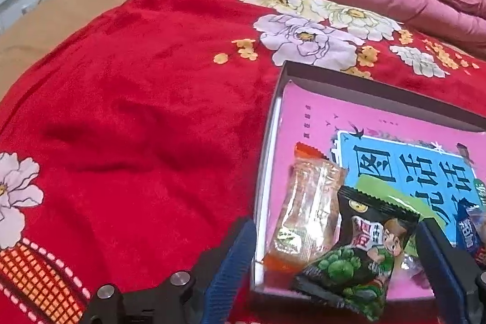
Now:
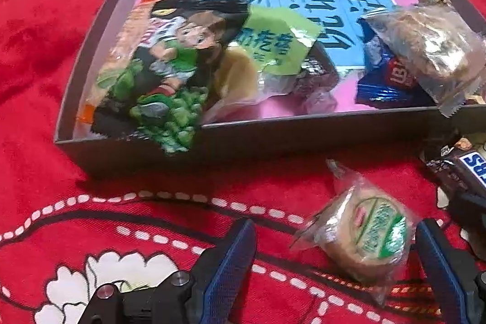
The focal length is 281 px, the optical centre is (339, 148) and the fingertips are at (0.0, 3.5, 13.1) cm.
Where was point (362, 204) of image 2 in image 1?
out of view
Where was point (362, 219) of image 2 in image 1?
out of view
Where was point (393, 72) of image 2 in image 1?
[478, 255]
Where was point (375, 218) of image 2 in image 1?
out of view
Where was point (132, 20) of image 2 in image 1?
[300, 178]
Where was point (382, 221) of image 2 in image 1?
out of view
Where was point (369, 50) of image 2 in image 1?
[462, 230]
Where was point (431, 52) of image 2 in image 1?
out of view
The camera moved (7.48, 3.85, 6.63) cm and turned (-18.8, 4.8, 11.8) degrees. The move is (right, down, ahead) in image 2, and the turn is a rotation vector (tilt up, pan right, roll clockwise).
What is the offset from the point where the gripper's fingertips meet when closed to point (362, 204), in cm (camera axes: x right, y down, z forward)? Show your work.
Match in image 1: out of view, so can't triangulate
Estimated depth ≈ 11.2 cm
Right of the camera = (x - centre x) · depth / focal length = (362 - 339) · 11.2 / 281 = 0.9 cm
Down from the camera = (y - centre y) · depth / focal length = (204 - 148) · 11.2 / 281 = 2.2 cm
Offset = (right, down, depth) - fingertips = (0.9, 2.2, 11.2) - (0.0, 3.5, 13.1) = (0.9, -1.3, -1.9) cm
Between the fingers? maybe
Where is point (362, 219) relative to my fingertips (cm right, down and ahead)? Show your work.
Match in image 1: out of view, so can't triangulate
Estimated depth ≈ 10.9 cm
Right of the camera = (x - centre x) · depth / focal length = (362 - 339) · 10.9 / 281 = 0.9 cm
Down from the camera = (y - centre y) · depth / focal length = (219 - 148) · 10.9 / 281 = 2.8 cm
Offset = (right, down, depth) - fingertips = (0.9, 2.8, 10.9) - (0.0, 3.5, 13.1) = (0.9, -0.7, -2.2) cm
Between the fingers? maybe
